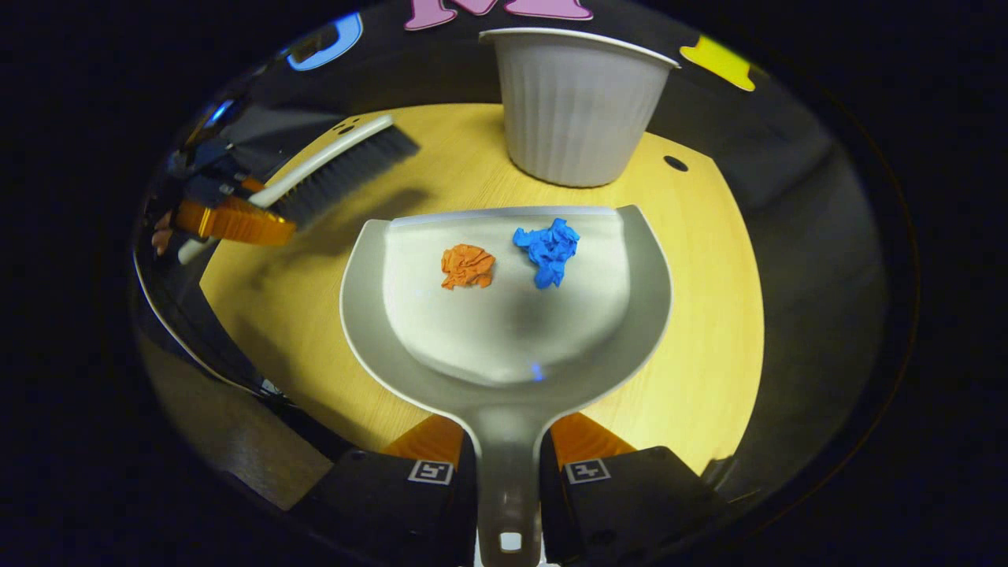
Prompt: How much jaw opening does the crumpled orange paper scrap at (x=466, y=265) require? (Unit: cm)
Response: 4.0

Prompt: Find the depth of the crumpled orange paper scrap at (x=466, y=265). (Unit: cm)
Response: 17.9

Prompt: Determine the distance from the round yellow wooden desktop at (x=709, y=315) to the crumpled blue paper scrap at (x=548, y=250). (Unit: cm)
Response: 17.6

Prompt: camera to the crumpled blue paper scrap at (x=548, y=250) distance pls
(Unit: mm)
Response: 174

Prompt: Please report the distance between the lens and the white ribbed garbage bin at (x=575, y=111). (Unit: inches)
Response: 6.1

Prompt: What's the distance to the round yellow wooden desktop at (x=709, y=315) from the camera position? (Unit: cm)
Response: 18.4

